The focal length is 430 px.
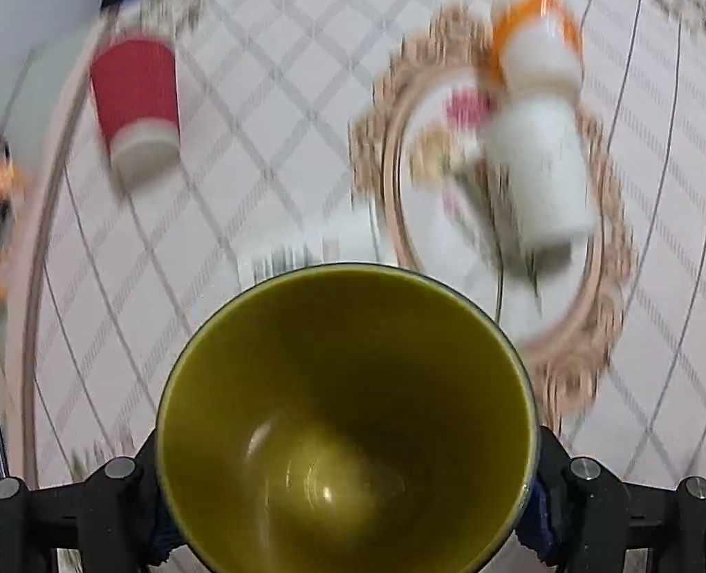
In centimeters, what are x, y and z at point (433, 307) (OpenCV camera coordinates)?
(1.7, 0.4, 8.9)

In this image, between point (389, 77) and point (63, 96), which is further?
point (63, 96)

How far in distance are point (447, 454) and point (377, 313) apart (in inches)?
1.74

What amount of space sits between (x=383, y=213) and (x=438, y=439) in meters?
0.215

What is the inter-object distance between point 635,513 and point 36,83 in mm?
681

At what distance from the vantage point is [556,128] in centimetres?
23.0

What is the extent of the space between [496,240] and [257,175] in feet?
0.616

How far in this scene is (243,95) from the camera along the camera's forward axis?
1.127 ft

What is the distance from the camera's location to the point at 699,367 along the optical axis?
242mm

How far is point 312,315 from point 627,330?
263 millimetres

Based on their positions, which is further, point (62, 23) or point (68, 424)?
point (62, 23)

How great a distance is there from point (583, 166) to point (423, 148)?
0.123 meters

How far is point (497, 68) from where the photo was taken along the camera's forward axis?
31.9 centimetres

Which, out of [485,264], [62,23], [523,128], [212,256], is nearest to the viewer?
[523,128]

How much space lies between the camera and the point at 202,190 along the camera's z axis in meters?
0.324

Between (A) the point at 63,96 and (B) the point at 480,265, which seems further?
(A) the point at 63,96

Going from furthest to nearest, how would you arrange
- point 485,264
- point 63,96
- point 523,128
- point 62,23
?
1. point 62,23
2. point 63,96
3. point 485,264
4. point 523,128

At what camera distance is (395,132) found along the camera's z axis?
0.315 m

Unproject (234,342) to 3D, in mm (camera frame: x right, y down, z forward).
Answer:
(-26, 13, 92)

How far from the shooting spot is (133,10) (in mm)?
410

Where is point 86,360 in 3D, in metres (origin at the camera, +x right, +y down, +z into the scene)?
(-0.224, 0.064, 0.303)

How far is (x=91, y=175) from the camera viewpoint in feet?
1.141

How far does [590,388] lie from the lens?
253 mm
